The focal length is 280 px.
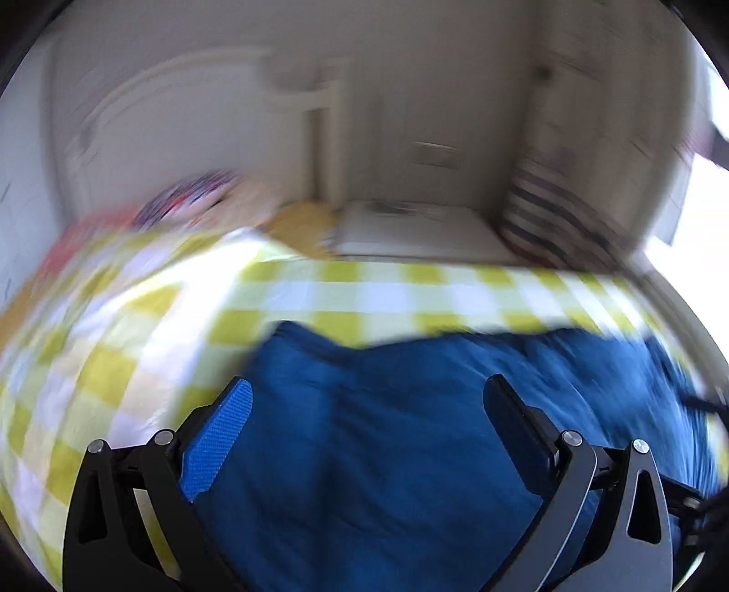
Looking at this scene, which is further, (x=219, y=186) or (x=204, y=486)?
(x=219, y=186)

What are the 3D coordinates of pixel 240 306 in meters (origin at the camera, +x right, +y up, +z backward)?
(-0.151, -0.006, -0.314)

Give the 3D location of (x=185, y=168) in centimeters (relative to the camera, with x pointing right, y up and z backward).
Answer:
(-73.4, 53.7, -87.3)

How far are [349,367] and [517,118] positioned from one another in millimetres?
1142

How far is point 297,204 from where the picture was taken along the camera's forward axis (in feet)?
3.125

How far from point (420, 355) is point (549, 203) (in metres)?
0.803

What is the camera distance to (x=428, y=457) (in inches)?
5.85

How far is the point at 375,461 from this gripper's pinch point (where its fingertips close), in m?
0.061

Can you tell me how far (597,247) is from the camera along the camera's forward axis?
56.2 cm

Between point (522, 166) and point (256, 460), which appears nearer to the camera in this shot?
point (256, 460)

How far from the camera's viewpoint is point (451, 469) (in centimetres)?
13.9

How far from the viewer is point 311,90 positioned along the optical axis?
75.1 centimetres

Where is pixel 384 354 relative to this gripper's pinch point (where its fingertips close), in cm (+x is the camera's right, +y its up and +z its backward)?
(1.4, -0.5, -8.0)

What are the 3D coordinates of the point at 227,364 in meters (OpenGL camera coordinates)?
(-0.136, -0.062, -0.246)

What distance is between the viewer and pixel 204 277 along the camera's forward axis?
307mm

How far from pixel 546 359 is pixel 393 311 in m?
0.174

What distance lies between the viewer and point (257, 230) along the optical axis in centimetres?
75.4

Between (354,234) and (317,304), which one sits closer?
(317,304)

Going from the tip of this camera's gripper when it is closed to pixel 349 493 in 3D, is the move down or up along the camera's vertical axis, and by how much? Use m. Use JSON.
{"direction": "down", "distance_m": 0.069}

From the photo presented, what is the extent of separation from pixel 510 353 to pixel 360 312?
169 mm

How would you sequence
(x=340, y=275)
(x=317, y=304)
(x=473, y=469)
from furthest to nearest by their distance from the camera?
(x=340, y=275) → (x=317, y=304) → (x=473, y=469)

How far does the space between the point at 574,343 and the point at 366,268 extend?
0.908ft

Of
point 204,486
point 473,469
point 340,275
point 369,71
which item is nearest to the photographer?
point 204,486

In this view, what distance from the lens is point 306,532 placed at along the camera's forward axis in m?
0.108

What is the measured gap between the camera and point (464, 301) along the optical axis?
0.342m

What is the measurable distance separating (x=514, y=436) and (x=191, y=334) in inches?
11.66

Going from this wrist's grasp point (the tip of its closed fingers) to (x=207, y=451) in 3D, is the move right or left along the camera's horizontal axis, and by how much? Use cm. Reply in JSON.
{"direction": "left", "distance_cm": 4.9}
